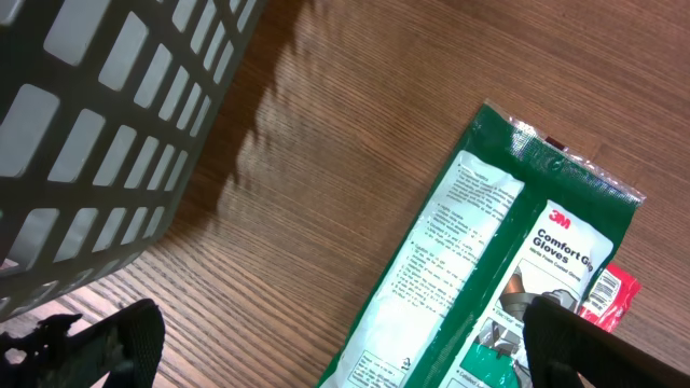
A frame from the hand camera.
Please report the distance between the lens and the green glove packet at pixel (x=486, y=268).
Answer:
approximately 9.6 inches
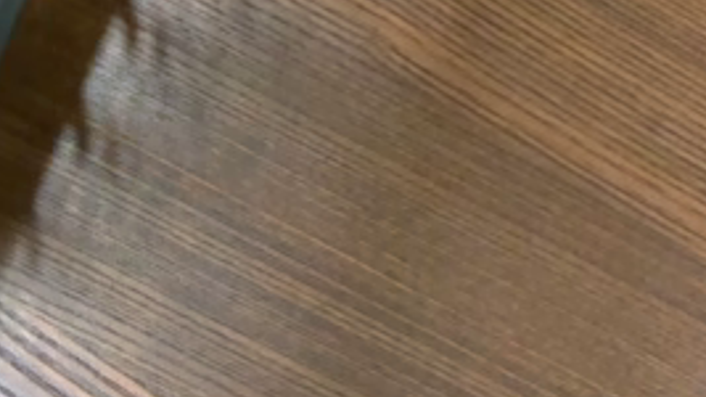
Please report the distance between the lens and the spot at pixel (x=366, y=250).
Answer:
approximately 10.2 inches
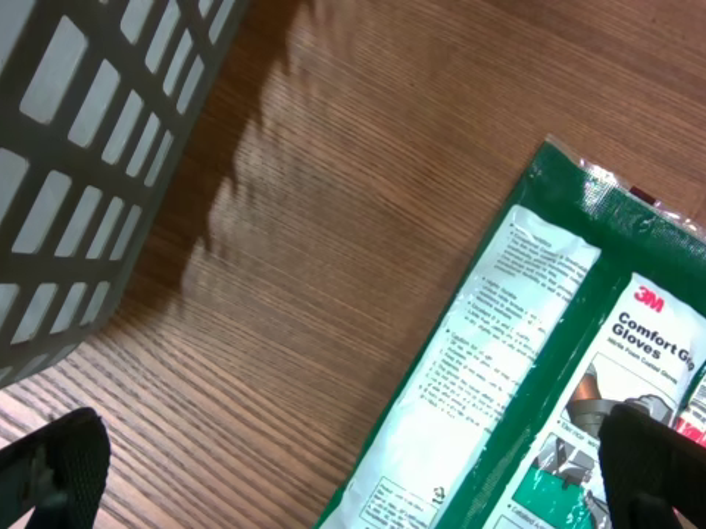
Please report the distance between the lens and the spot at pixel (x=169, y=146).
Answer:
approximately 8.8 inches
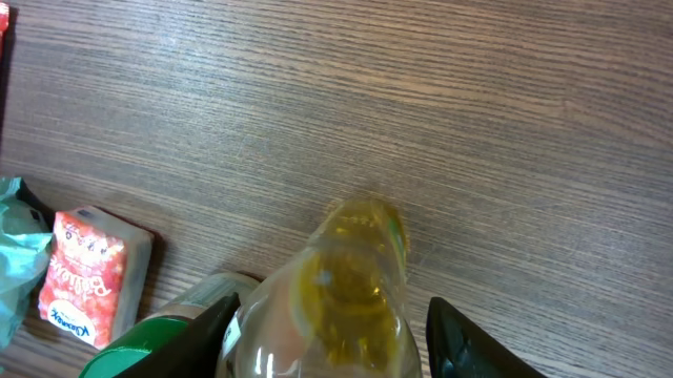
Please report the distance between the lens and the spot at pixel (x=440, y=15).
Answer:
approximately 6.8 inches
